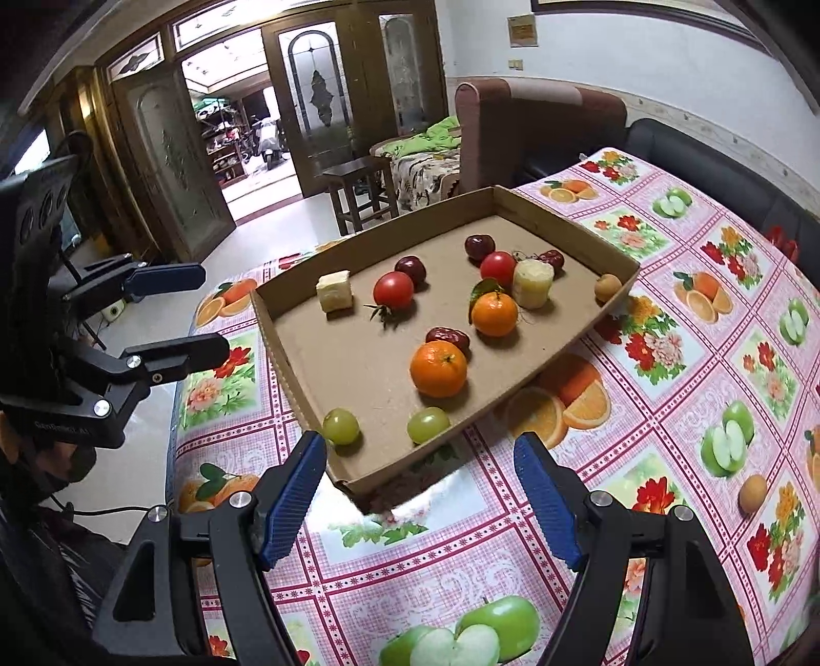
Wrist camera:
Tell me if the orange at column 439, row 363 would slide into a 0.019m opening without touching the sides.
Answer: No
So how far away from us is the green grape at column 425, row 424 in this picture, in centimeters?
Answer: 18
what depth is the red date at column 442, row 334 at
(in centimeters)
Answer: 22
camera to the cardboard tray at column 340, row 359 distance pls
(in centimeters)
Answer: 24
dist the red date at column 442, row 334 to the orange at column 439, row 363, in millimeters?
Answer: 35
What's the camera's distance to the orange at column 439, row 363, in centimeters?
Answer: 19
